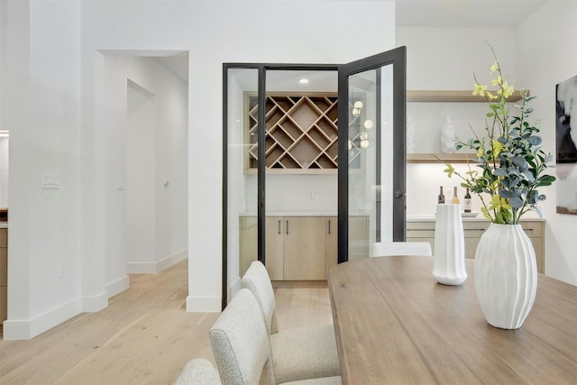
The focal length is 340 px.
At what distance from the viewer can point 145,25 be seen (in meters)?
3.30

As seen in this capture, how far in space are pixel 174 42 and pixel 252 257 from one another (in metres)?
2.26

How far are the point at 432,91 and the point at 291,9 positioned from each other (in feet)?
6.08

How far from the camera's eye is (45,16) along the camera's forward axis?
287cm

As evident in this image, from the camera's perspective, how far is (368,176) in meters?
3.29

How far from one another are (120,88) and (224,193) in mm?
1862

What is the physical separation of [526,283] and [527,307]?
0.07 metres

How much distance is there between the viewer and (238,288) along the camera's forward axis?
3512mm

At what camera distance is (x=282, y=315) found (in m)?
3.18

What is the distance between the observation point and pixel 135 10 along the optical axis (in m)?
3.30

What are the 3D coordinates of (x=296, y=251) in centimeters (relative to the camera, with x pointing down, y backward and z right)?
(72, -415, 9)

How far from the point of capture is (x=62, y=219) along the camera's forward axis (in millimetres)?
3043

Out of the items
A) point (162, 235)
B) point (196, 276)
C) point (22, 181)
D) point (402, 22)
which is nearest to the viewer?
point (22, 181)

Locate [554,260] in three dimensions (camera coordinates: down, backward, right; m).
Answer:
(0.71, -3.55, 2.79)

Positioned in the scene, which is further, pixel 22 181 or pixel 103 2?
pixel 103 2

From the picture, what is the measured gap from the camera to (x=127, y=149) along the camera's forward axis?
4.75m

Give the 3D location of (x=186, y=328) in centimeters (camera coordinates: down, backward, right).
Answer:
(114, -284, -86)

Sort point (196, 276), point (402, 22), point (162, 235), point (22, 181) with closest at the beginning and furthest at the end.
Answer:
point (22, 181) < point (196, 276) < point (402, 22) < point (162, 235)

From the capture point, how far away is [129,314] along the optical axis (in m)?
3.18

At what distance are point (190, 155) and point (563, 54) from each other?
3866mm

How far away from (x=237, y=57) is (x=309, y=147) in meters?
1.86

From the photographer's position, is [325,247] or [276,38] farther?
[325,247]

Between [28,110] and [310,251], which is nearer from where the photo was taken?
[28,110]
